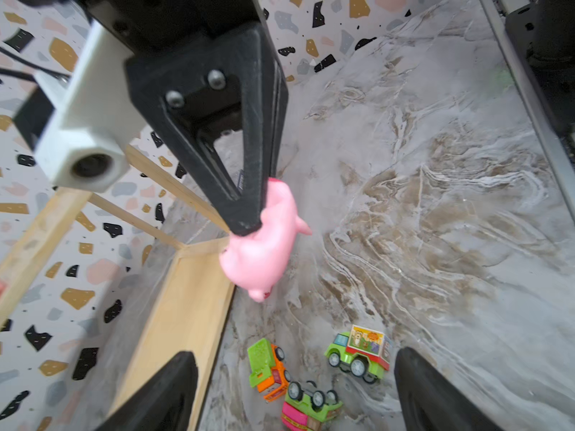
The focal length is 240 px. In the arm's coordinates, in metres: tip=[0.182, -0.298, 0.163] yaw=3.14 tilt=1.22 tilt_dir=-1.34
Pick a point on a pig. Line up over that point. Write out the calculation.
Pig: pixel (254, 258)
Spot straight below the gripper: (394, 398)
Gap right in the picture: about -0.002 m
Gap up in the picture: about 0.030 m
Picture right, in the arm's axes = (cos(yaw), sin(yaw)) = (cos(3.14), sin(3.14)) = (-1.000, 0.002)
Picture up, in the arm's axes = (-sin(yaw), cos(yaw)) = (-0.002, -1.000)
Move = gap right * picture right + gap up * picture up = -0.002 * (-1.000, 0.002) + 0.030 * (-0.002, -1.000) = (0.002, -0.030) m
New position = tip + move = (0.182, -0.298) + (0.002, -0.030) = (0.184, -0.328) m
Distance to move = sqrt(0.002^2 + (-0.030)^2) = 0.030 m
Lined up already (within 0.02 m)? 0.030 >= 0.02, so no
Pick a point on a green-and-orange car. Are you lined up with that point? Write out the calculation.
Green-and-orange car: pixel (357, 352)
Spot straight below the gripper: (394, 398)
Gap right in the picture: about -0.015 m
Gap up in the picture: about 0.028 m
Picture right, in the arm's axes = (cos(yaw), sin(yaw)) = (cos(3.14), sin(3.14)) = (-1.000, 0.002)
Picture up, in the arm's axes = (-sin(yaw), cos(yaw)) = (-0.002, -1.000)
Move = gap right * picture right + gap up * picture up = -0.015 * (-1.000, 0.002) + 0.028 * (-0.002, -1.000) = (0.015, -0.028) m
New position = tip + move = (0.182, -0.298) + (0.015, -0.028) = (0.197, -0.326) m
Distance to move = sqrt(0.015^2 + (-0.028)^2) = 0.032 m
Lined up (within 0.02 m)? 0.032 >= 0.02, so no
